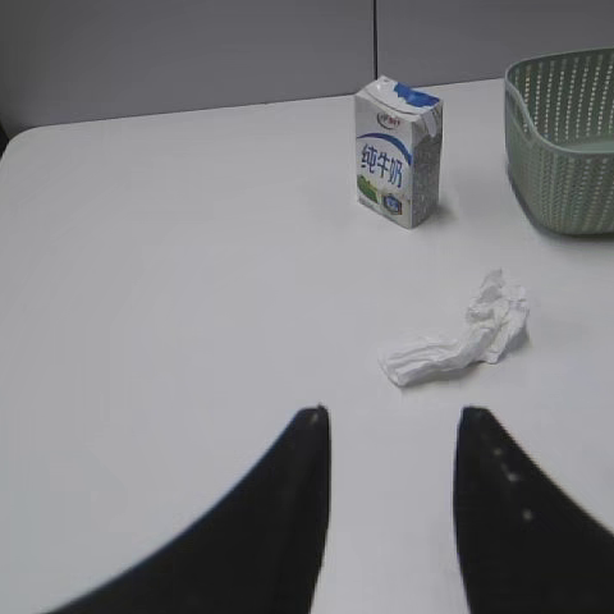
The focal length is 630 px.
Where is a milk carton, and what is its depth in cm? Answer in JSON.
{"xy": [398, 120], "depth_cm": 46.2}
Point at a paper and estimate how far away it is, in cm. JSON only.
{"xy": [498, 310], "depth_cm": 43.9}
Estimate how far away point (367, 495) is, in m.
0.37
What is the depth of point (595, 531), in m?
0.08
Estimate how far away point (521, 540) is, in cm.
7.5
